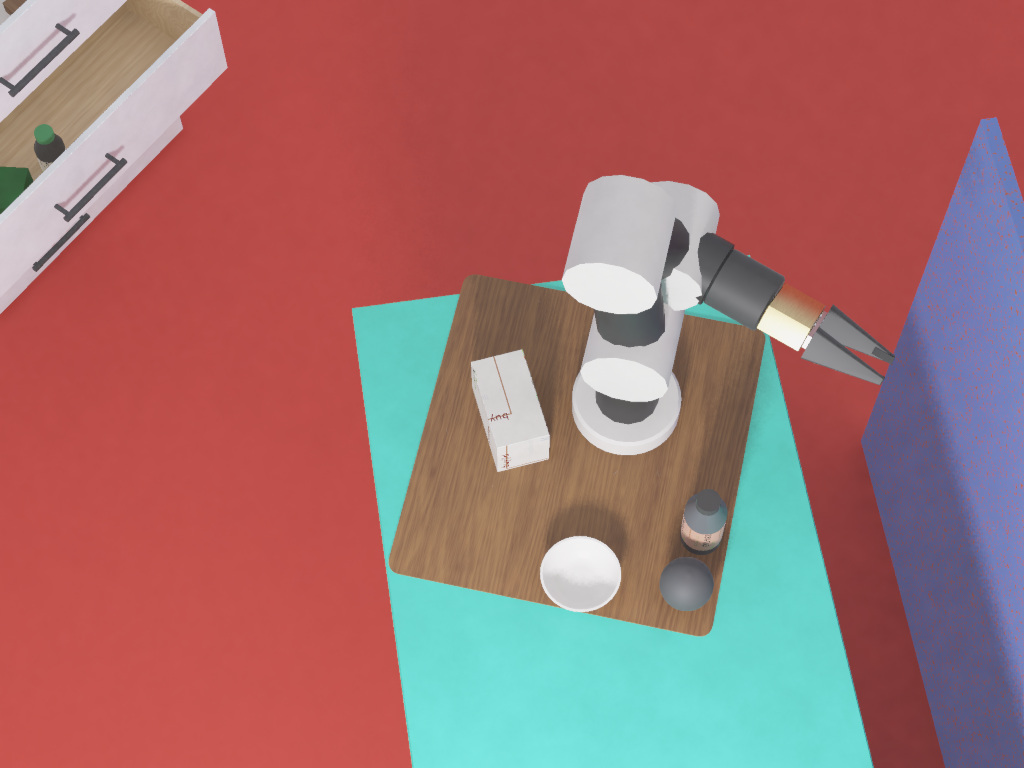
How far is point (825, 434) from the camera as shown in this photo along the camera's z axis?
10.802 feet

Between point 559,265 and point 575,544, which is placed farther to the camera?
point 559,265

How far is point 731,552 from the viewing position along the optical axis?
7.995 ft

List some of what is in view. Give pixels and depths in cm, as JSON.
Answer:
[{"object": "ball", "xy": [686, 584], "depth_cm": 234.6}, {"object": "bowl", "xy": [580, 574], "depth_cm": 241.7}]

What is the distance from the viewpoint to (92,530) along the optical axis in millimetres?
3215

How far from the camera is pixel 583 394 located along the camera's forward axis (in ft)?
8.187

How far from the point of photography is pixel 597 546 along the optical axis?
2.412 metres

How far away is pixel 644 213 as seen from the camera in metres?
2.133

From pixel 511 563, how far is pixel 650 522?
185mm

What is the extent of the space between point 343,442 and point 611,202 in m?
1.254

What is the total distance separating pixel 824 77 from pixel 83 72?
1.362 meters

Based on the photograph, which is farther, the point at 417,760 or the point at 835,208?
the point at 835,208

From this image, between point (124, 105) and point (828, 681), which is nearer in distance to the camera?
point (828, 681)

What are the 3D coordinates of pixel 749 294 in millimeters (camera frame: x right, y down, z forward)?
(279, -105, 2272)

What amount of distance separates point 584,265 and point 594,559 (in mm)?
466

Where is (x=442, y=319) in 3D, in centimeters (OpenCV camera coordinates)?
(-9.3, -8.6, 258.9)

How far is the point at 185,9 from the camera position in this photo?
3.142m

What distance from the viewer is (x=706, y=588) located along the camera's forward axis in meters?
2.354
